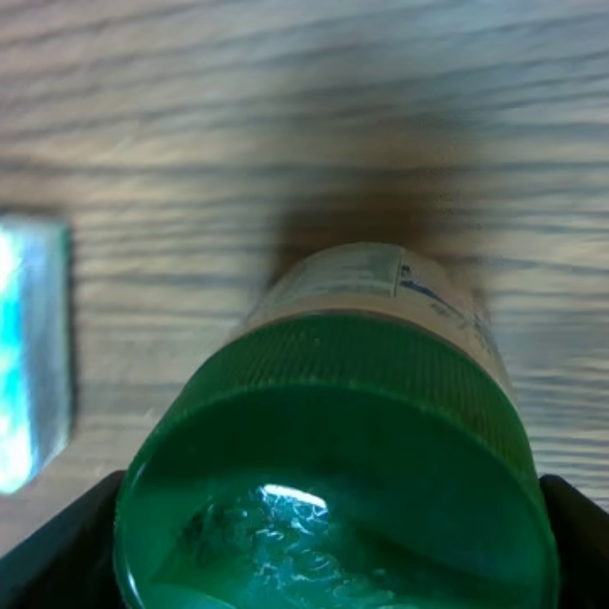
Query: What left-right shift would put the TCP in line with the green-lidded jar at <330, 488>?
Result: Left: 0.2 centimetres
Query: vertical gripper-frame offset to the green-lidded jar at <330, 488>?
Result: Up: 2.3 centimetres
